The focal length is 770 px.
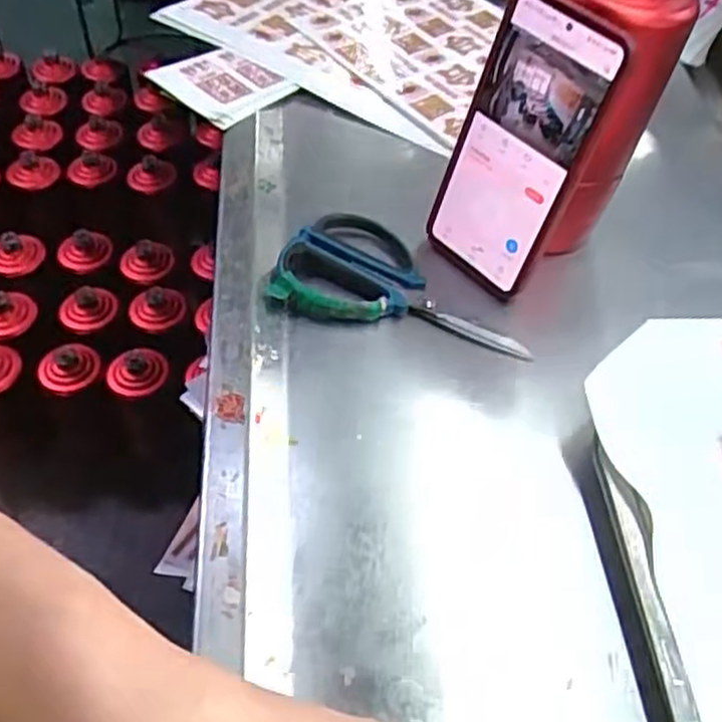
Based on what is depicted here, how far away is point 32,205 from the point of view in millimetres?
1202

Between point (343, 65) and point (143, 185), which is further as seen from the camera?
point (143, 185)

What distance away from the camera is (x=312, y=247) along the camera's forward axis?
49.7 cm

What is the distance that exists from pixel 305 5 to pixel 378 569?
55.2 cm

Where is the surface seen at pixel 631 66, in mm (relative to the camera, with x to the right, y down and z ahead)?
(142, -154, 410)

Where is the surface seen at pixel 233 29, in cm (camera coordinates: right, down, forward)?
(-10.8, -28.1, 66.3)

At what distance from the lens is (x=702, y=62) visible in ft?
2.58

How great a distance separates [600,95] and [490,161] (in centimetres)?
7.6

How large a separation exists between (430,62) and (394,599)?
19.31 inches

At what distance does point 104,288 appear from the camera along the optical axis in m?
1.09

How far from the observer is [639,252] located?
1.796 ft

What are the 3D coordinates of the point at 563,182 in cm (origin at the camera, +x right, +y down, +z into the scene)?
(11.7, -10.3, 44.8)

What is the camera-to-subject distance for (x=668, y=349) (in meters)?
0.44

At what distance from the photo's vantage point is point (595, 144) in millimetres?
437

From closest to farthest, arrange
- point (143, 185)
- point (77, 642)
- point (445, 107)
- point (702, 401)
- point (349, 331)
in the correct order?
point (77, 642) → point (702, 401) → point (349, 331) → point (445, 107) → point (143, 185)

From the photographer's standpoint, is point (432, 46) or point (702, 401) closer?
point (702, 401)

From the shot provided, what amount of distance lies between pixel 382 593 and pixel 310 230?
0.24 metres

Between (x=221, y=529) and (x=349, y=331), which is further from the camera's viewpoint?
(x=349, y=331)

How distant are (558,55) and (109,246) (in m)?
0.81

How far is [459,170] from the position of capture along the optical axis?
1.606 feet

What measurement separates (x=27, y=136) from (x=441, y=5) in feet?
2.49

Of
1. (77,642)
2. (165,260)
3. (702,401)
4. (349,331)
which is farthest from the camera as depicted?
(165,260)

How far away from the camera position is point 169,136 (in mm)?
1303
